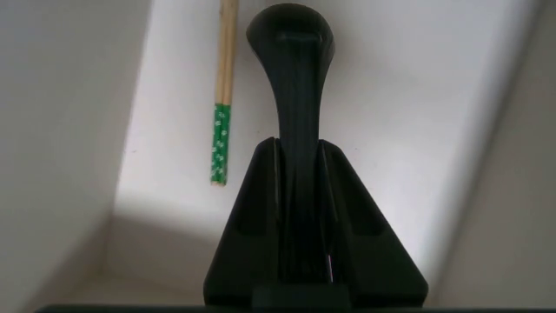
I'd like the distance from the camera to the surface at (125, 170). 10.5 inches
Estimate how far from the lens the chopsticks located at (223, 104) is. 9.8 inches
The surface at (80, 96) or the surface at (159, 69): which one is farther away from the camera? the surface at (159, 69)
